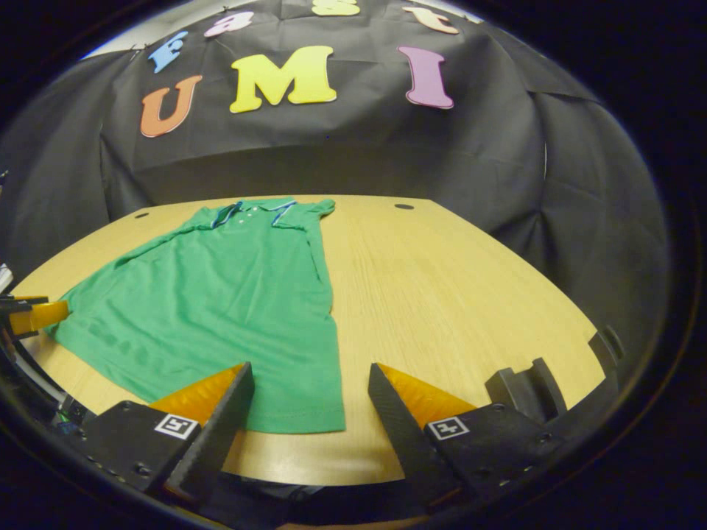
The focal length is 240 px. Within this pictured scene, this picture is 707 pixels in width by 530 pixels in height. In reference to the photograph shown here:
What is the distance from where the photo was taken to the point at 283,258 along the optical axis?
1.046 feet

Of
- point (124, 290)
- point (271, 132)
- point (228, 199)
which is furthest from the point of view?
point (228, 199)

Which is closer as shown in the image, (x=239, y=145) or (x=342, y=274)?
(x=342, y=274)

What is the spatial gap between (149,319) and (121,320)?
0.138 feet

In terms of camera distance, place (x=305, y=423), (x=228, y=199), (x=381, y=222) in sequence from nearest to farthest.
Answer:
(x=305, y=423), (x=381, y=222), (x=228, y=199)

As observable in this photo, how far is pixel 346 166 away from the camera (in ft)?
2.189

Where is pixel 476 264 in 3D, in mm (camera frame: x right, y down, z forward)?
(194, -2, 333)

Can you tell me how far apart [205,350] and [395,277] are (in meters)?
0.229

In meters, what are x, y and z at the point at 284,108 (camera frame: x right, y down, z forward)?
(-0.185, -0.560, 0.560)

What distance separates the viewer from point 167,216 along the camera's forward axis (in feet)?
1.740

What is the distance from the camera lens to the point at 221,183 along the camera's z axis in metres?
0.663

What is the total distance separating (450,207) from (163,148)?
1.064 m

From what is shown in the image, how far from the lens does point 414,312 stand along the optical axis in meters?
0.232

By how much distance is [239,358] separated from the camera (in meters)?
0.160

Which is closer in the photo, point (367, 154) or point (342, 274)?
point (342, 274)

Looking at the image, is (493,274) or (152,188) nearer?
(493,274)

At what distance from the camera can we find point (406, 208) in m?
0.601

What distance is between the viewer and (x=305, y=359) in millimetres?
170

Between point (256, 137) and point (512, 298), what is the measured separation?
789 millimetres

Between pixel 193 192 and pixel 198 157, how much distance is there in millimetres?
150

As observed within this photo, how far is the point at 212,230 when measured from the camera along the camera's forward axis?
40.9 centimetres

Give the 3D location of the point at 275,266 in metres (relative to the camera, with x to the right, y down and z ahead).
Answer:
(-0.103, 0.001, 0.300)

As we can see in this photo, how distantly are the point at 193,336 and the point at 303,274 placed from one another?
156 millimetres
